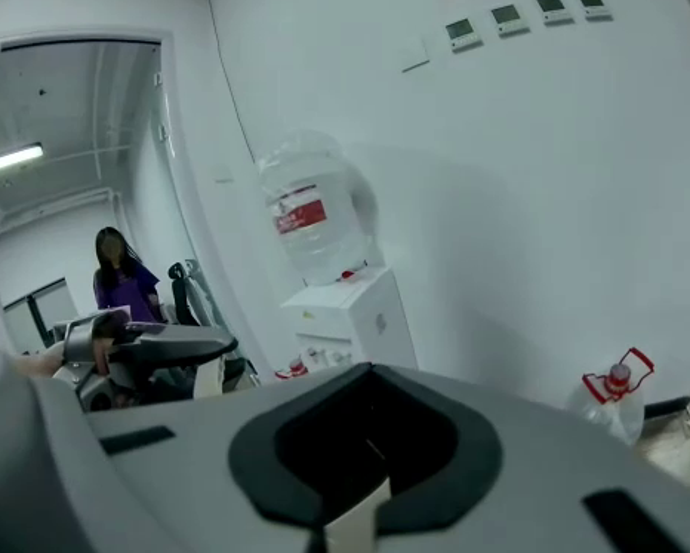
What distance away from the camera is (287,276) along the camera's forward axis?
1.06 metres

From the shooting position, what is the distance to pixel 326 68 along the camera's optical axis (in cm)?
56.0

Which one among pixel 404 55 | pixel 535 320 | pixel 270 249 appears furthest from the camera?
pixel 270 249

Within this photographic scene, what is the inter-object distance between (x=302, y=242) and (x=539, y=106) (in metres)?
0.69

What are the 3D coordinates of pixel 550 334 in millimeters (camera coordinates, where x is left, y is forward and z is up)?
(-609, 503, -193)

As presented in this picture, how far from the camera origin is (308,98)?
2.104 ft

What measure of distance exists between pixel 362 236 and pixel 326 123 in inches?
15.73

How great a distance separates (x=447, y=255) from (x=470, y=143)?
320 millimetres

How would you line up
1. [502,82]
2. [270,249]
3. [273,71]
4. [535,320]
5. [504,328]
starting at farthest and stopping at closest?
1. [270,249]
2. [273,71]
3. [504,328]
4. [535,320]
5. [502,82]

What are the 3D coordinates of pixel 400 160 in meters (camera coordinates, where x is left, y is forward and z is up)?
(-0.151, 0.571, 0.329)

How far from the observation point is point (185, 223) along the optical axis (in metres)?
0.89

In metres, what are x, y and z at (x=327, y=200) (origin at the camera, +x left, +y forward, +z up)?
(0.048, 0.567, 0.196)

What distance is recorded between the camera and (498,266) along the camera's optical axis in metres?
0.53

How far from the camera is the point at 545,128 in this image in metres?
0.32

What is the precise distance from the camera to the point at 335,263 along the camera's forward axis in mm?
623

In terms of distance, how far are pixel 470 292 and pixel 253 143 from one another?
1.04 meters

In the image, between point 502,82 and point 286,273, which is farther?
point 286,273

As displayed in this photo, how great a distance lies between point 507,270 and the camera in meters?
0.52

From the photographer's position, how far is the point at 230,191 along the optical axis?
3.335ft

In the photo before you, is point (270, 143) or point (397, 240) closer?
point (397, 240)

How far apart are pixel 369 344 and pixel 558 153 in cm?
69.6

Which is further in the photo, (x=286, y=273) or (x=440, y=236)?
(x=286, y=273)

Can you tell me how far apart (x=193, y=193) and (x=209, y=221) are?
0.15 metres
